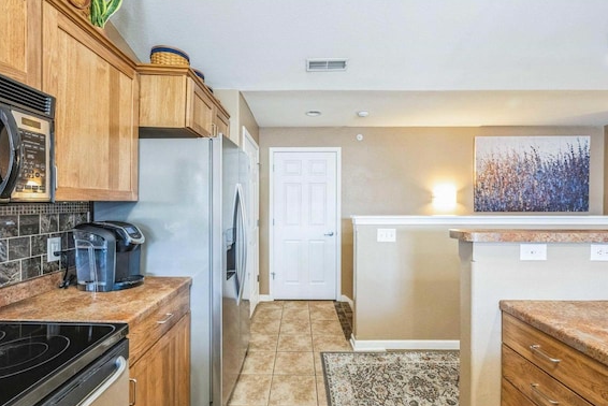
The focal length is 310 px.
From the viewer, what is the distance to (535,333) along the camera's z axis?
1.23 m

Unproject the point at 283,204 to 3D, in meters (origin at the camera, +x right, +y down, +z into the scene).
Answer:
(-0.30, 0.03, 4.30)

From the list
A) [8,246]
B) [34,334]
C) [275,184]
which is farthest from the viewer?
[275,184]

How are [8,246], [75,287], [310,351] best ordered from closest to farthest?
[8,246], [75,287], [310,351]

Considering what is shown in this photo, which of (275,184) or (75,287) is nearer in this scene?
(75,287)

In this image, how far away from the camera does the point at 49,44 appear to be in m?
1.17

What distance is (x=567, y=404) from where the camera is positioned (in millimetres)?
1050

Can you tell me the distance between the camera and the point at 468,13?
1864mm

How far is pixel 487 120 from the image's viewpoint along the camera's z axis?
4.08 meters

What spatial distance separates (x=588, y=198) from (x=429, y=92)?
318cm

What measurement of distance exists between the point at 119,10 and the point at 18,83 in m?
1.17

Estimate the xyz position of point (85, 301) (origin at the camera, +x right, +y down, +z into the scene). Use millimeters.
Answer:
(-999, 450, 1372)

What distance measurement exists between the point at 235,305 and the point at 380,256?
1422 mm

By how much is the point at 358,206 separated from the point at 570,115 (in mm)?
2804

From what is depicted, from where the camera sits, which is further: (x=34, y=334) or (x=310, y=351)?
(x=310, y=351)

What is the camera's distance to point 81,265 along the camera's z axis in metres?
1.53

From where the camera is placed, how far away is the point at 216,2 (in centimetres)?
176

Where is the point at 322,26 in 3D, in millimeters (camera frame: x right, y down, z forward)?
(118, -1122, 1973)

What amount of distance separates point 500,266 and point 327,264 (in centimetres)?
295

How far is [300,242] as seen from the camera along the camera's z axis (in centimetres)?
430

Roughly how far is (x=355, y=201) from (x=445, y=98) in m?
1.71

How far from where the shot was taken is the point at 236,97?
294 centimetres

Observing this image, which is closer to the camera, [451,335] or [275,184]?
[451,335]
